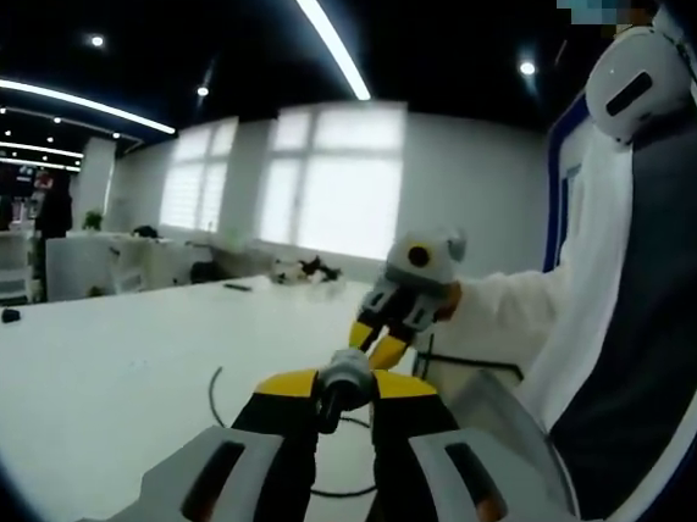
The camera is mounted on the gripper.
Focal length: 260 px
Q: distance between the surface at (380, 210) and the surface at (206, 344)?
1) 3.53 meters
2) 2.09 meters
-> 2)
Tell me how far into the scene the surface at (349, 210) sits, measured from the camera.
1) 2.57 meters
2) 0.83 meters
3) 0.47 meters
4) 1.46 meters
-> 1)
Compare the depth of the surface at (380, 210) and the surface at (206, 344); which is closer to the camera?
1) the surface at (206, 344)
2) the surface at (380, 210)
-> 1)
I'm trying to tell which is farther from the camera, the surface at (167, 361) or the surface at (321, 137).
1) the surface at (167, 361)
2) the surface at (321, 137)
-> 2)
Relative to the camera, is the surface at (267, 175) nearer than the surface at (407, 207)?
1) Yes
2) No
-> 2)
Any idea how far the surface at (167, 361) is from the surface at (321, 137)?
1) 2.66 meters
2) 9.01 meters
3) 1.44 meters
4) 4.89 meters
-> 1)
